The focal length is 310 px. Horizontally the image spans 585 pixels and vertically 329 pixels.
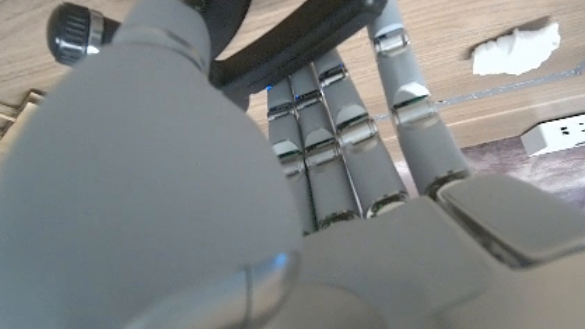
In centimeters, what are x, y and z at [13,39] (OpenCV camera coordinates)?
(-17.9, -7.5, 21.4)

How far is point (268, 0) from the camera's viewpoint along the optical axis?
0.683 feet

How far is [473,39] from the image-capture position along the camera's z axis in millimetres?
280

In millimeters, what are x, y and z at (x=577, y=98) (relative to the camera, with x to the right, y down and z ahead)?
(466, -99, 469)

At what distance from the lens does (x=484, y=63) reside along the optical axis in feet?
0.942

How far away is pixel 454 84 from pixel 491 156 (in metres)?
0.373

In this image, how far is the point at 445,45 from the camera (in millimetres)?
282

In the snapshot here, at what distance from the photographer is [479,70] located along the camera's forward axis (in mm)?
296

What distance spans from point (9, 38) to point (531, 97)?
1.906 ft

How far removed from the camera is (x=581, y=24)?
0.922 feet

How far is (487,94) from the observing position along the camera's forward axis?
0.400 meters

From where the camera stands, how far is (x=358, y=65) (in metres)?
0.294

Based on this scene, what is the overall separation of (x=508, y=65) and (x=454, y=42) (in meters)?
0.056

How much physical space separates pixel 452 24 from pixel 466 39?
34mm

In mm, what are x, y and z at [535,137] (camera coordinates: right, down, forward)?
(479, -48, 574)

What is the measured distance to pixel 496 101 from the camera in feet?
1.406
